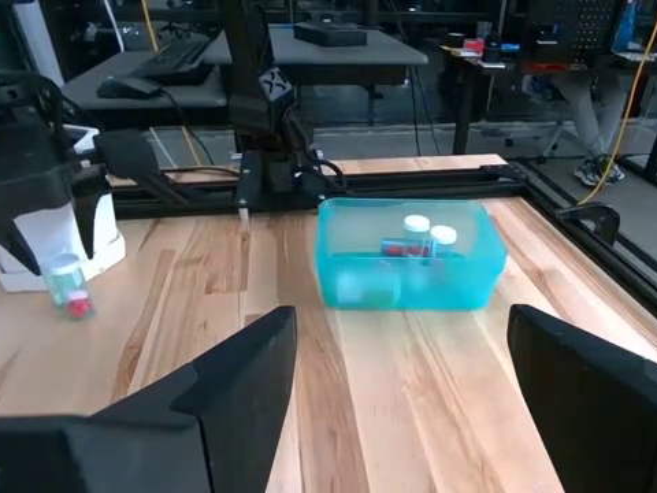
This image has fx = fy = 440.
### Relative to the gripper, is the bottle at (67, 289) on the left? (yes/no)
yes

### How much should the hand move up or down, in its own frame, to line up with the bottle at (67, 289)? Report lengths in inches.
Down by 4.6 inches.

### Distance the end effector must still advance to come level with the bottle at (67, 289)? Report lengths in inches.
About 10.0 inches.

